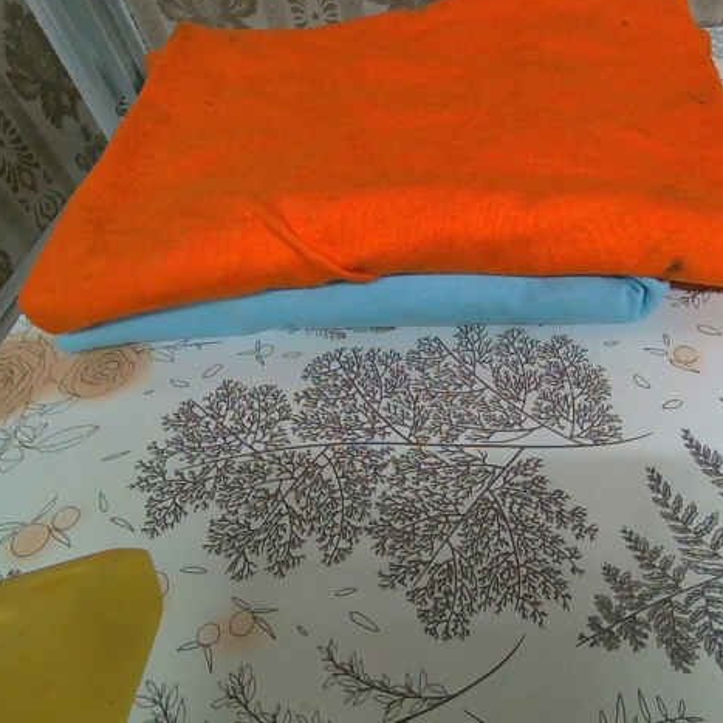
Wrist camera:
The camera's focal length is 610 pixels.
[INFO] shift to point the fingers at the orange shirt at [426, 135]: 1 cm to the left, then 5 cm up
[INFO] left or right from the jaws to the folded blue shirt at [411, 304]: left
[INFO] the orange shirt at [426, 135] approach depth from the gripper tips: 17 cm
